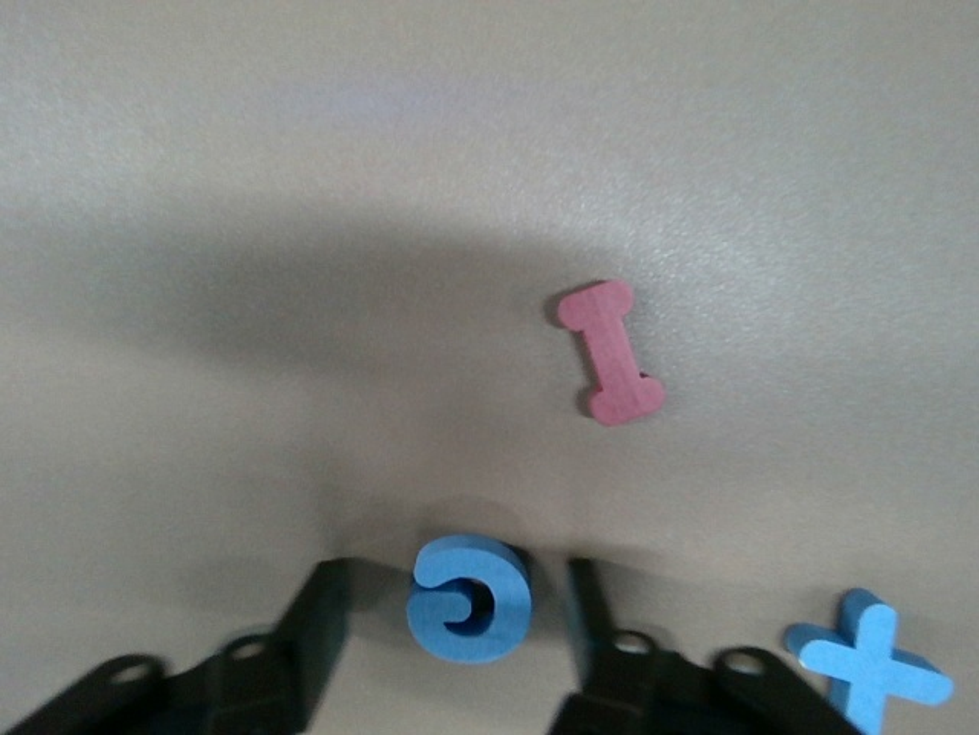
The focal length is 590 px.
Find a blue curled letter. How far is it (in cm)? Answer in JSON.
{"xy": [470, 597], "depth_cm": 14.6}
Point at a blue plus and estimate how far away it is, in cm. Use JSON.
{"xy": [869, 662], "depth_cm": 14.0}
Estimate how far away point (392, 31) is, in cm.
13.0
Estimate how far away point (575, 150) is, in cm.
13.3
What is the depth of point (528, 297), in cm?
13.8
